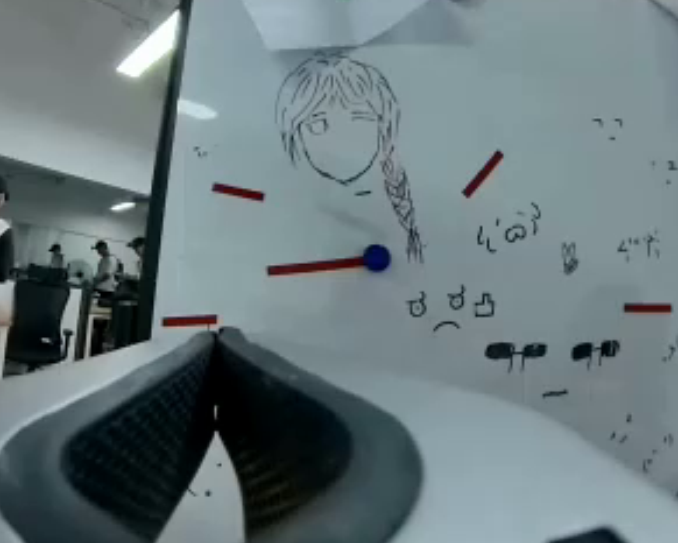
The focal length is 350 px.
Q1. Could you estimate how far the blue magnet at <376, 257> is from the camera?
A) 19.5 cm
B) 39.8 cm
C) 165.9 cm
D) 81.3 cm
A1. B

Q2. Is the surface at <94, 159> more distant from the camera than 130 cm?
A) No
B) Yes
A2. B

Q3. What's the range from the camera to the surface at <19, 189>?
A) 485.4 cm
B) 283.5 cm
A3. B

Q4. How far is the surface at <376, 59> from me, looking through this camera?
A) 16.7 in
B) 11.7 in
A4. A

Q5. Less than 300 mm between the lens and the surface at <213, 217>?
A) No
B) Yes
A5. A

